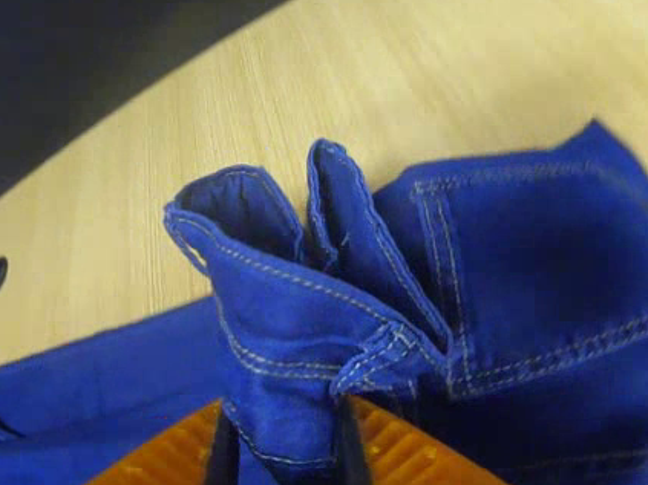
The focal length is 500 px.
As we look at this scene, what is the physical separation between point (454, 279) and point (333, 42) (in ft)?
0.841

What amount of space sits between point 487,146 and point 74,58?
13.88 inches

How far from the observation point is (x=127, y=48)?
375mm

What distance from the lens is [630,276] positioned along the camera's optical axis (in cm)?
16.9

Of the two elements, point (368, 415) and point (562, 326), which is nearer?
point (368, 415)

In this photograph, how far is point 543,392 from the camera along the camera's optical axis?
16.4 cm

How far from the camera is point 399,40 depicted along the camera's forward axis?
1.052 feet

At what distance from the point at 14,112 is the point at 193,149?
211 millimetres

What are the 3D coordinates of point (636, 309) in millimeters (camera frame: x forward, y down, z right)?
(163, 33, 123)

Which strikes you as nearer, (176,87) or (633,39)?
(633,39)

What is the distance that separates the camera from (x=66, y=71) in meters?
0.375

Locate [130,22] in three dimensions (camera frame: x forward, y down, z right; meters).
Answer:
(0.347, -0.208, -0.159)

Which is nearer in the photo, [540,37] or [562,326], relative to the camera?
[562,326]

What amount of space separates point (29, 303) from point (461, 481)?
449 millimetres

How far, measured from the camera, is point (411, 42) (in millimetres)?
315

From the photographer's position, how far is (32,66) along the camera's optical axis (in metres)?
0.353

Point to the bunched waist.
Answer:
[294, 325]

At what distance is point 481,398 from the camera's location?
16.8 centimetres
